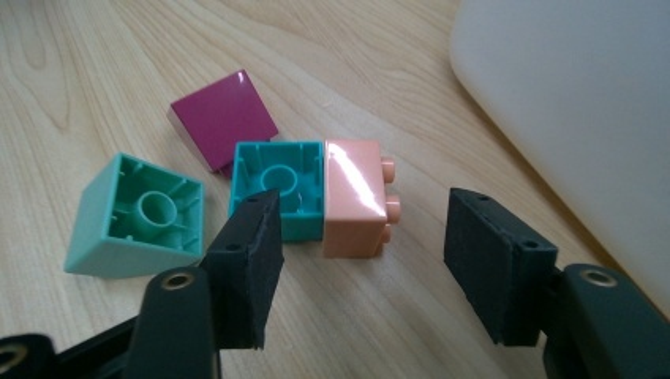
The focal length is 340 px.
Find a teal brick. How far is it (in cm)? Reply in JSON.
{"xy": [302, 223], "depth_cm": 11.4}
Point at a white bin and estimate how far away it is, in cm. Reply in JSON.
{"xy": [569, 101], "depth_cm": 11.7}
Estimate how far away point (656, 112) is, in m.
0.09
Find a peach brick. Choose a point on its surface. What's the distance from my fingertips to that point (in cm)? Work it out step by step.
Where the fingertips would meet: pixel (361, 215), depth ≈ 11.2 cm
Peach brick: pixel (353, 196), depth ≈ 10.7 cm
Forward = object depth - fingertip depth = 10.7 - 11.2 = -0.5 cm
Right of the fingertips ≈ -0.3 cm
Down from the fingertips ≈ -0.6 cm
Total distance = √(forward² + right² + down²) = √((-0.5)² + (-0.3)² + (-0.6)²) = 0.8 cm
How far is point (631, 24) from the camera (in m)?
0.09
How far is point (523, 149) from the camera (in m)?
0.14
